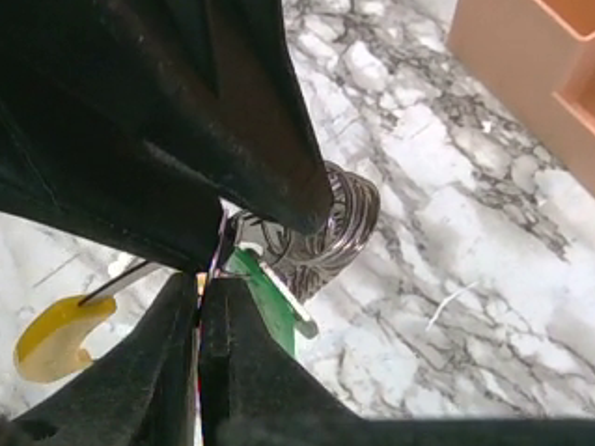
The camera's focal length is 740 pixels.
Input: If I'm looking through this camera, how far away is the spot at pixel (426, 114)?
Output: 0.455 m.
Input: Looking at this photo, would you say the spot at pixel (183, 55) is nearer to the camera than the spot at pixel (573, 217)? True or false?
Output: true
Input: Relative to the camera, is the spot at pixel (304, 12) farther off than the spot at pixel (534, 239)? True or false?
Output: true
